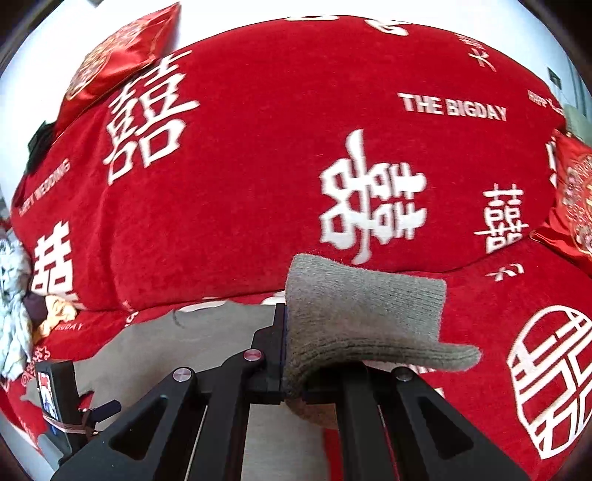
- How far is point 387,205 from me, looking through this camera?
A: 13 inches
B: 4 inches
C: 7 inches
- A
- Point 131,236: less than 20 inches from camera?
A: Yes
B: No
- A
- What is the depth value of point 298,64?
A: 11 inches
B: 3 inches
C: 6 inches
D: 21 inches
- A
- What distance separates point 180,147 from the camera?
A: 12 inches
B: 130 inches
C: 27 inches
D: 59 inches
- A
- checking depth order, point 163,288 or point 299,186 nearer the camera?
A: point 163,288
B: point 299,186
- B
